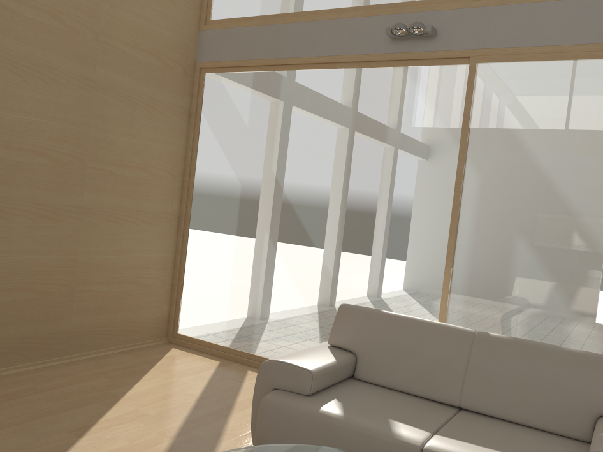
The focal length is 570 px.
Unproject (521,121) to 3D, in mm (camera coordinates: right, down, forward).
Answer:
(1513, -718, 3864)

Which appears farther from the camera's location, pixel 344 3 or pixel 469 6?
pixel 344 3

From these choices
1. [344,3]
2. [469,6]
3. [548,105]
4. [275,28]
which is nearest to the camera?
[548,105]

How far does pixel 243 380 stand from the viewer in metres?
4.56

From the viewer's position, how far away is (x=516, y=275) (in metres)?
3.85

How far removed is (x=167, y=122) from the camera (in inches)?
204

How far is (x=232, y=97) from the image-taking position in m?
5.21

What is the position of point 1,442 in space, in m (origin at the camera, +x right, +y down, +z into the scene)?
(-1.60, 1.16, 3.04)

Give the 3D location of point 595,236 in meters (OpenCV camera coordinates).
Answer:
(1.89, 0.07, 3.61)

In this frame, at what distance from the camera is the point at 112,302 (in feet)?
16.0

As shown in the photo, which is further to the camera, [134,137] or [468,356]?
[134,137]

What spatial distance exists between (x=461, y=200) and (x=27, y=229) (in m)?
3.15

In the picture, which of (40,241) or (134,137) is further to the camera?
(134,137)

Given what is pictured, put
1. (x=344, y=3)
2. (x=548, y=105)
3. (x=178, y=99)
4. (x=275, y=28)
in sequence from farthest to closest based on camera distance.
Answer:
(x=178, y=99) → (x=275, y=28) → (x=344, y=3) → (x=548, y=105)

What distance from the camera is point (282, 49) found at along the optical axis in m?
4.91

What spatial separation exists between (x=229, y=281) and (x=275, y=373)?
6.91 ft

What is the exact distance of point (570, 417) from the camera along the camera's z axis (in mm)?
2810

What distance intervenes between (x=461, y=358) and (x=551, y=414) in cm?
53

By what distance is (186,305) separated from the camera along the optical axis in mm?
5415

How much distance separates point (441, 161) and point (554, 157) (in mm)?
777

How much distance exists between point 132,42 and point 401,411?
12.0 feet

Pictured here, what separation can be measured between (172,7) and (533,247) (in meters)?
3.67

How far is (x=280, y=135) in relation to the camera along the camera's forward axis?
4.92m
